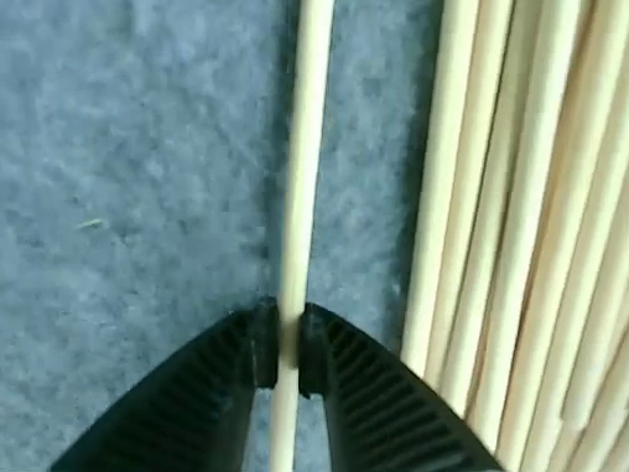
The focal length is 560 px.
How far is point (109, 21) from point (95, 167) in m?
0.028

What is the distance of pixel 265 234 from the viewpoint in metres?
0.118

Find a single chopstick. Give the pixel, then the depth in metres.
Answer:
(302,150), 0.108 metres

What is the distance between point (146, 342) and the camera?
12.9 cm

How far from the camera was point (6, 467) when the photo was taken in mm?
145

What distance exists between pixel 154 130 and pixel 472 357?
0.084m

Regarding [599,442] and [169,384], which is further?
[599,442]

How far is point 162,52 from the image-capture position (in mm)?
102

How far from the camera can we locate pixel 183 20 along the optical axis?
0.100 metres

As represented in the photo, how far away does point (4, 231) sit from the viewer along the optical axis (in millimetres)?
117

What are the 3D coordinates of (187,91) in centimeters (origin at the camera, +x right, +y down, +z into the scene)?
(-2.4, -2.8, 10.5)

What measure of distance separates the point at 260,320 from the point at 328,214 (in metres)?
0.026

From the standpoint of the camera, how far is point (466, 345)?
12.5 centimetres

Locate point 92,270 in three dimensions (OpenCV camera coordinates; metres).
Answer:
(-0.048, 0.007, 0.121)

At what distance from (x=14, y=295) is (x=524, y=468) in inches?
5.00

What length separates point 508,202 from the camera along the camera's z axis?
0.369 ft

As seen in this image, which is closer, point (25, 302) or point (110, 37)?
point (110, 37)
